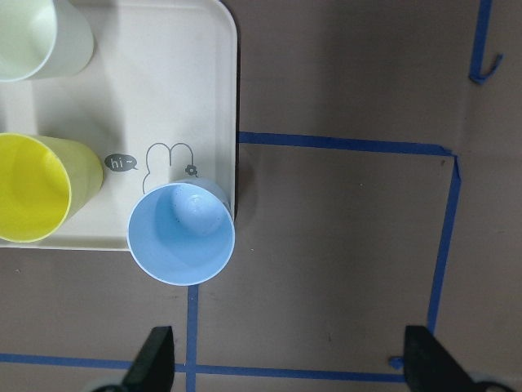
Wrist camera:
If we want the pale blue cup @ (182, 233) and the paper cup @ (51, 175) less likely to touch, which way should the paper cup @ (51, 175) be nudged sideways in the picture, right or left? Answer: left
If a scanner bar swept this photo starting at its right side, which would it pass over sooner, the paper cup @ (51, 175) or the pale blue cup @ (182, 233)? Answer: the pale blue cup
